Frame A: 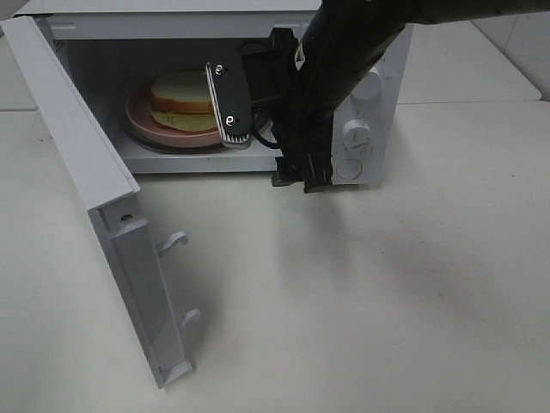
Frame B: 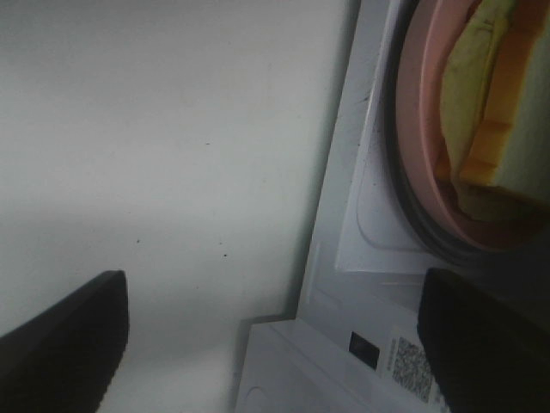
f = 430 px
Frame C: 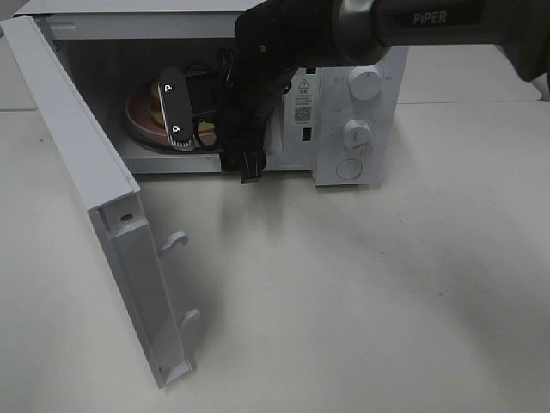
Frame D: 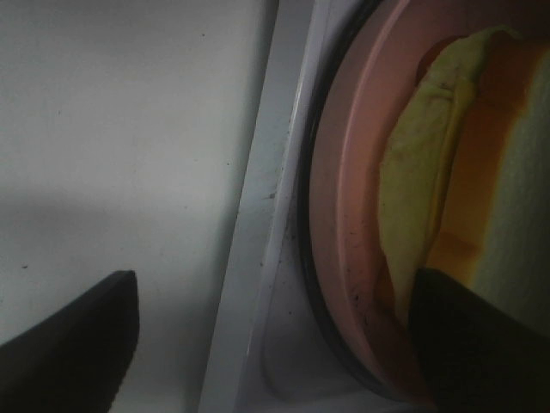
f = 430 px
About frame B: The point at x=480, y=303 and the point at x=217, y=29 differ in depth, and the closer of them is the point at x=480, y=303.
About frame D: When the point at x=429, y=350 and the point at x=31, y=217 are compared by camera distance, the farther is the point at x=31, y=217.
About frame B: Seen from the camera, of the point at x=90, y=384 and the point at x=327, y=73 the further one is the point at x=327, y=73.
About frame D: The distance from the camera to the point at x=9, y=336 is 0.175 metres.
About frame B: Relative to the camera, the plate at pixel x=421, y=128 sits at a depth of 0.242 metres.
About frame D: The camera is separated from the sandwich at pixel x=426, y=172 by 0.191 metres.
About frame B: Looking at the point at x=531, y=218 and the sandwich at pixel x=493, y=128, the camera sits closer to the sandwich at pixel x=493, y=128.
